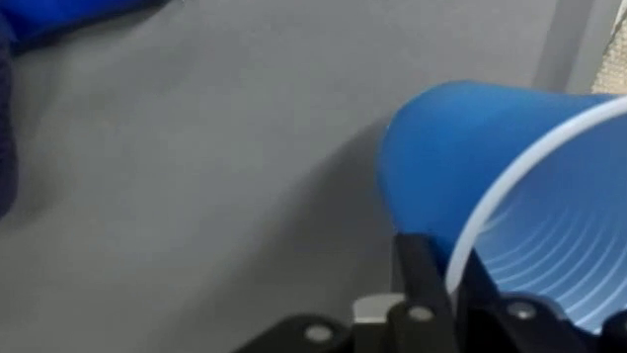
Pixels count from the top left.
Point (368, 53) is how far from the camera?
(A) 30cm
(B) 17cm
A
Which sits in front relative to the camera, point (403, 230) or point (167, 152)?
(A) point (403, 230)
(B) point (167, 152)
A
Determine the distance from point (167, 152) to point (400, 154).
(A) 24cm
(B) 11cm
B
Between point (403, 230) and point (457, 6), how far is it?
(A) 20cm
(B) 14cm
B
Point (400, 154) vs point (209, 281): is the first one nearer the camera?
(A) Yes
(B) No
A
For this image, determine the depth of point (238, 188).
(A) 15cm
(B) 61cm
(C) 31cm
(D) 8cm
C
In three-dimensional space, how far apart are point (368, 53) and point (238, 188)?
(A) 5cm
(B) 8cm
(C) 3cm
B
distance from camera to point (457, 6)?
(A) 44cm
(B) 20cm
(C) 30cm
C
